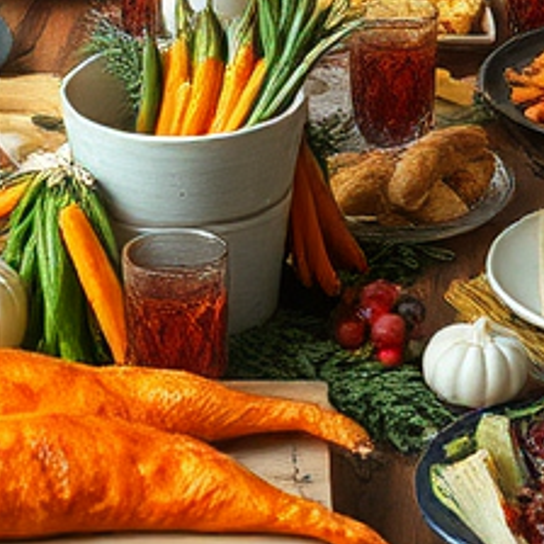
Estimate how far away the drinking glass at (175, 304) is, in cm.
179.7
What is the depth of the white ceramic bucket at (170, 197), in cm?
187.6
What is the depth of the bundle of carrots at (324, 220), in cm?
201.8
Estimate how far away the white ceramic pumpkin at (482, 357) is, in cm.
184.0
